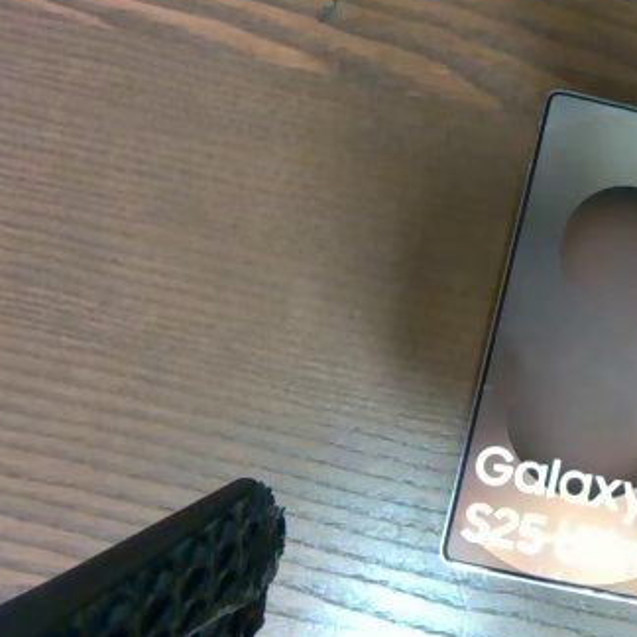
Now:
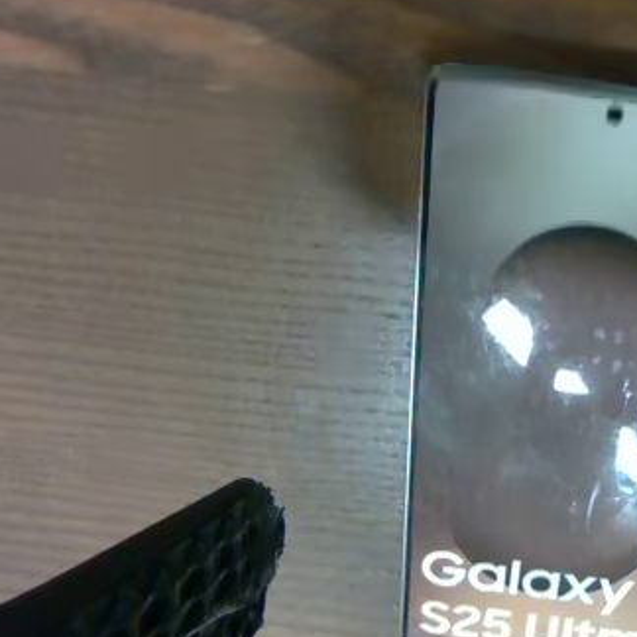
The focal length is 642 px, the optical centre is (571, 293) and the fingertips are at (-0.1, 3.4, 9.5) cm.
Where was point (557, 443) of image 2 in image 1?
[601, 350]
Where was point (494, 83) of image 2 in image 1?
[586, 100]
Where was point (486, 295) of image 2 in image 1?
[564, 229]
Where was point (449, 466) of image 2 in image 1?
[516, 365]
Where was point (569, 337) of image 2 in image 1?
[617, 263]
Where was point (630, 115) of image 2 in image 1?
out of view
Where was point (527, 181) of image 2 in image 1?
[599, 158]
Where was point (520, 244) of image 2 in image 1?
[590, 196]
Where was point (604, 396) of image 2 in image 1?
out of view
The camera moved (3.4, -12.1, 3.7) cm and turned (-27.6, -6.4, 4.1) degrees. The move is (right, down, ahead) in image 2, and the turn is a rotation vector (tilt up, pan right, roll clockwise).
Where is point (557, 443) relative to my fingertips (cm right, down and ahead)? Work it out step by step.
Same point in image 1: (601, 350)
Lens distortion: small
Corrected for the turn = (601, 350) rotated by (27.6, 6.4, -4.1) degrees = (673, 20)
Shift in y = 20 - 443 = -423 px
Pixels from centre = 20 - 293 = -273 px
Depth = (focal length * move down - pixels from centre * move ahead) / shift = (642 * (-12.1) - (-273) * 3.7) / (-423) = (-7768.2 - (-1010.1)) / (-423) = -6758.1 / (-423) = 16.0 cm
Right of the camera = (x - centre x) * depth / focal length = (557 - 571) * 16.0 / 642 = -0.3 cm
Down from the camera = (y - centre y) * depth / focal length = (443 - 293) * 16.0 / 642 = 3.7 cm
Offset = (right, down, depth) - fingertips = (-0.3, 3.7, 16.0) - (-0.1, 3.4, 9.5) = (-0.2, 0.3, 6.5) cm
Between the fingers? no
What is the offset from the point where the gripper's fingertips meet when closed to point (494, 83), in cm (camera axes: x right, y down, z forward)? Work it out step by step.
Same point in image 1: (586, 100)
Lens distortion: small
Corrected for the turn = (586, 100) rotated by (27.6, 6.4, -4.1) degrees = (645, -343)
Shift in y = -343 - 83 = -426 px
Pixels from centre = -343 - 293 = -636 px
Depth = (focal length * move down - pixels from centre * move ahead) / shift = (642 * (-12.1) - (-636) * 3.7) / (-426) = (-7768.2 - (-2353.2)) / (-426) = -5415 / (-426) = 12.7 cm
Right of the camera = (x - centre x) * depth / focal length = (494 - 571) * 12.7 / 642 = -1.5 cm
Down from the camera = (y - centre y) * depth / focal length = (83 - 293) * 12.7 / 642 = -4.2 cm
Offset = (right, down, depth) - fingertips = (-1.5, -4.2, 12.7) - (-0.1, 3.4, 9.5) = (-1.4, -7.6, 3.2) cm
Between the fingers? no
